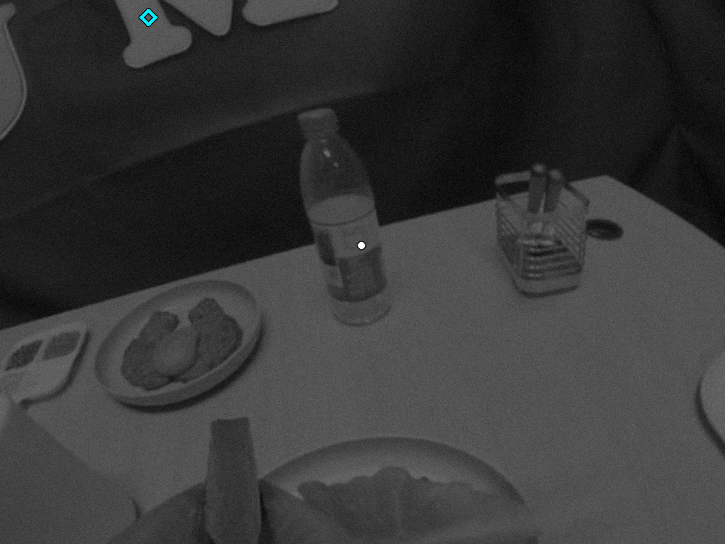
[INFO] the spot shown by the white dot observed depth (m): 0.396
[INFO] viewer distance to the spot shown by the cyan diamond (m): 0.500
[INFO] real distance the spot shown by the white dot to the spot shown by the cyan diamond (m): 0.563
